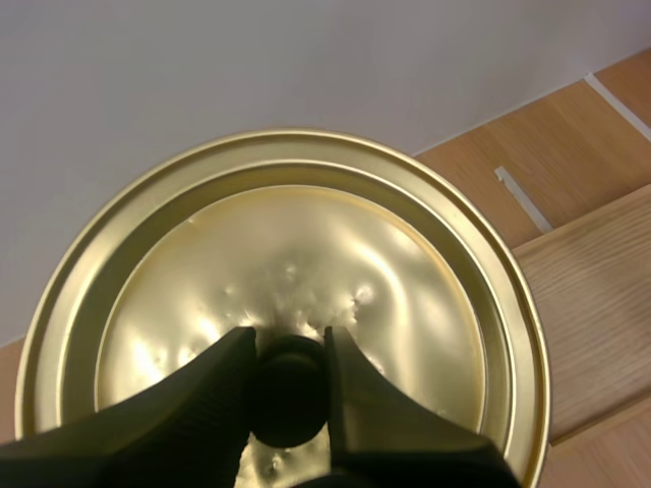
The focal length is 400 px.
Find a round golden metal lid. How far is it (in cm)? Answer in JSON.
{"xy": [301, 233], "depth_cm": 14.4}
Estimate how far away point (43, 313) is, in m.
0.125
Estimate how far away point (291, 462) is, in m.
0.128
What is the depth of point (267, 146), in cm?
14.0
